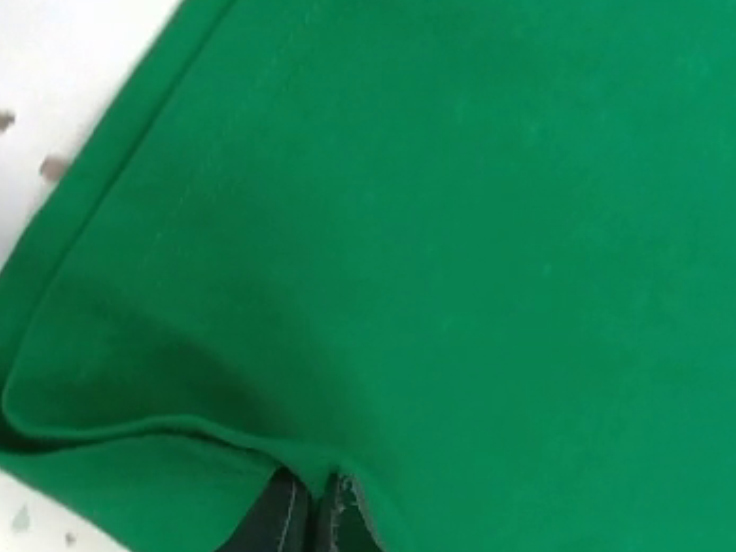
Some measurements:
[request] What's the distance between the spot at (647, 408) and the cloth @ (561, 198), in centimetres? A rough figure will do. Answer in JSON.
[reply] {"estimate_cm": 7}
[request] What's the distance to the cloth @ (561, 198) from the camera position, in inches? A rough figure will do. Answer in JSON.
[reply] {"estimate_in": 8}
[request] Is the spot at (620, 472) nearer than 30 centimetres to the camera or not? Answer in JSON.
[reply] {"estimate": true}
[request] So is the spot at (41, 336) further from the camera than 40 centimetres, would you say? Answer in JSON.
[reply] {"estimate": false}
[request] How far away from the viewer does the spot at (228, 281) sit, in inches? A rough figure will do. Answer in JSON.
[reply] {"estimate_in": 8}
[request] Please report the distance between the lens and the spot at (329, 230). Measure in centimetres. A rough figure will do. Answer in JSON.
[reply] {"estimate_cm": 20}
